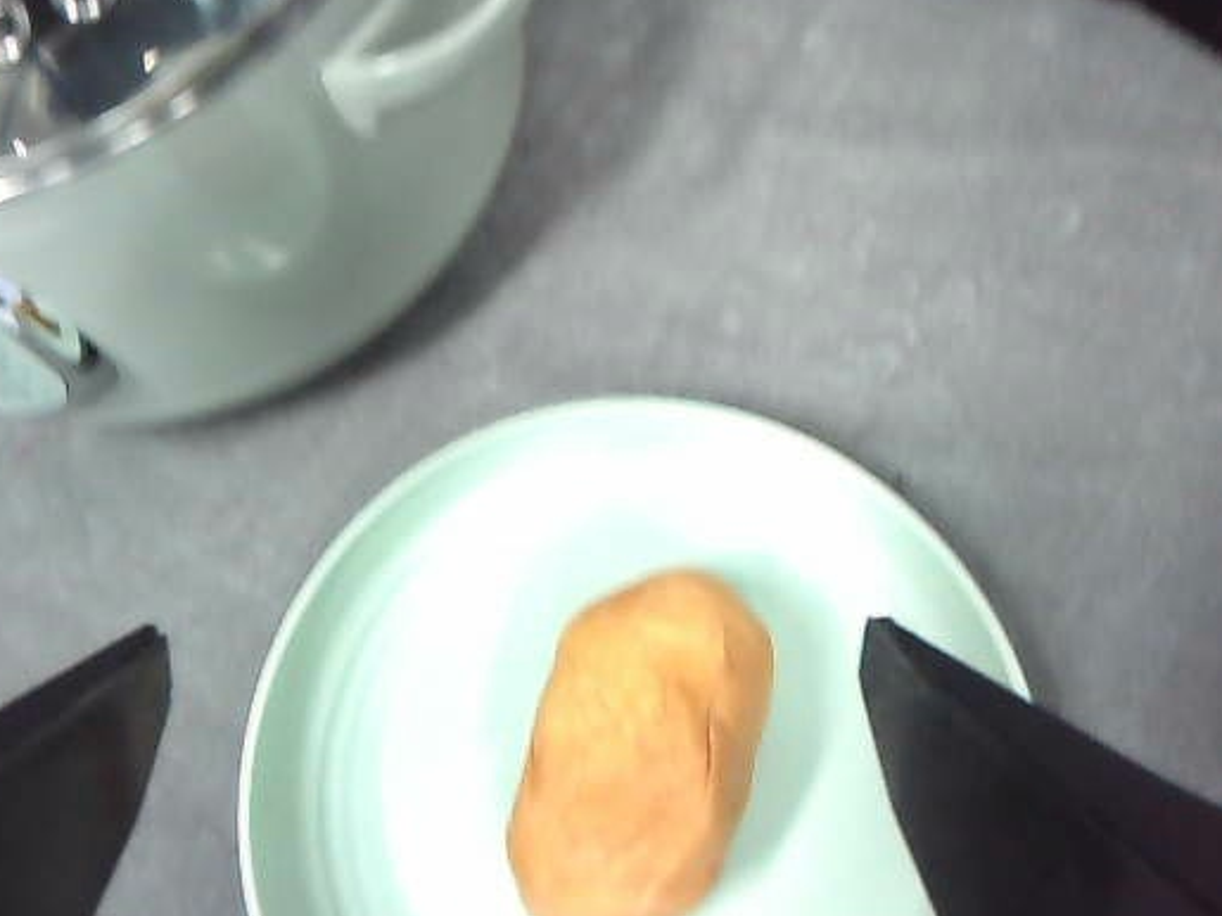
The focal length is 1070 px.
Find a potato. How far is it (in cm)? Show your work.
Pixel: (656, 698)
Edges: (534, 732), (751, 786)
Span in the image = √((751 − 534)² + (786 − 732)²) = 224 px
Physical span ≈ 5.1 cm
Depth = focal length × physical span / span in the image = 1070 × 5.1 / 224 = 24.4 cm
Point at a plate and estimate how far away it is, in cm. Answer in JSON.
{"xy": [404, 677], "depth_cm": 31.0}
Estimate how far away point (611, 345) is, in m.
0.350
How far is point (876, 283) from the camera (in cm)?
33.9
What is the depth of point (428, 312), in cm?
37.1
